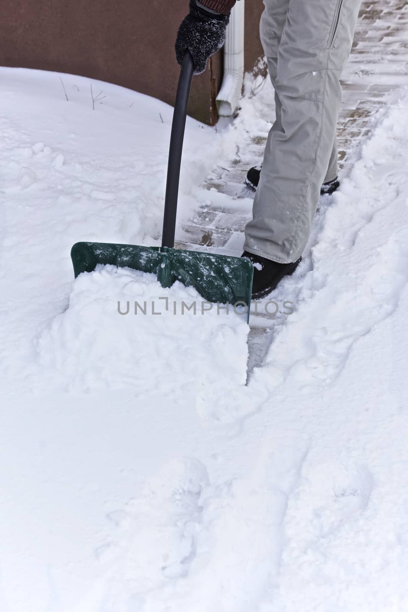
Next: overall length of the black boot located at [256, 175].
It measures roughly 0.33 meters.

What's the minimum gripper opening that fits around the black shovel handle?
About 0.03 meters across.

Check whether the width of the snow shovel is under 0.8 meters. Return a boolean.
True

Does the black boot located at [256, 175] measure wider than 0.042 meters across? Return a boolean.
True

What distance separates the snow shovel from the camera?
Maybe 2.17 meters.

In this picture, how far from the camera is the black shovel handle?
About 2.19 meters.

